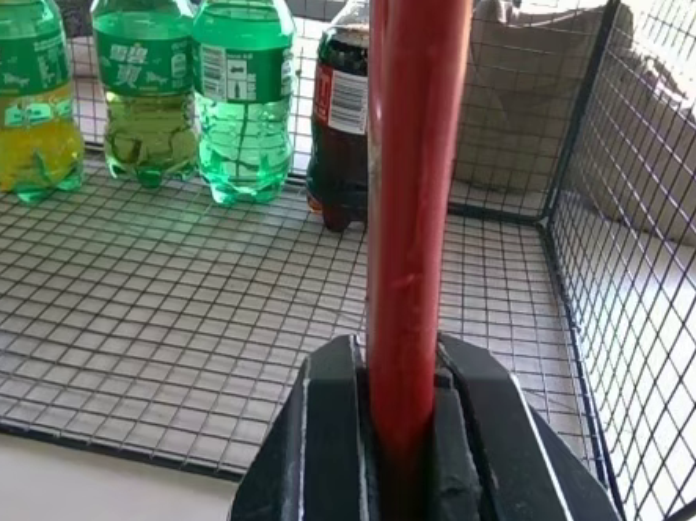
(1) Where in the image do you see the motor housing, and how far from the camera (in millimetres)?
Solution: Motor housing not found.
(2) What's the z-distance of point (244, 35) from the camera?
Solution: 329mm.
